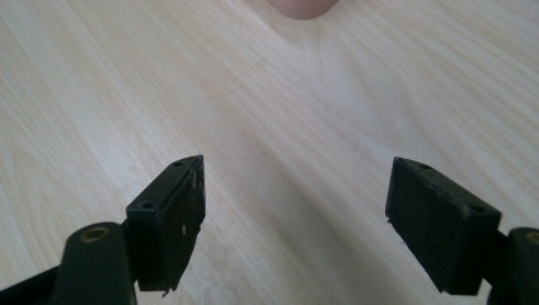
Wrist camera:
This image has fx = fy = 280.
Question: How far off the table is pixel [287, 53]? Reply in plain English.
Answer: Its height is 0.0 centimeters.

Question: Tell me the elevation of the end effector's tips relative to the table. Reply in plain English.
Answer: I'd estimate 3.4 centimeters.

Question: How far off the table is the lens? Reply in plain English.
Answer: The camera is at 14.5 centimeters.

